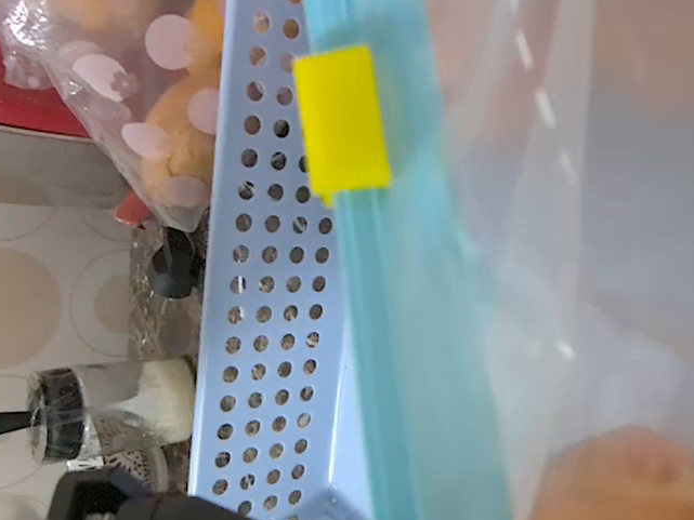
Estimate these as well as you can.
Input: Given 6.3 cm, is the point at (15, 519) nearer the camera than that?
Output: no
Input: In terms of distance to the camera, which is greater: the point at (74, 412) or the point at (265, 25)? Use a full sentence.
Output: Out of the point at (74, 412) and the point at (265, 25), the one further from the camera is the point at (74, 412).
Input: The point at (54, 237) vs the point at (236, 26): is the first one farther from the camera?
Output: yes
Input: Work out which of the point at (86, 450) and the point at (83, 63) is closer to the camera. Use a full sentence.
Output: When the point at (86, 450) and the point at (83, 63) are compared by distance to the camera, the closer is the point at (83, 63).
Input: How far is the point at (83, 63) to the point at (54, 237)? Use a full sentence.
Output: The straight-line distance between the point at (83, 63) and the point at (54, 237) is 39.7 cm.
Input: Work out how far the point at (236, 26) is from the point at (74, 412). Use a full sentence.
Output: The point at (236, 26) and the point at (74, 412) are 30.6 cm apart.
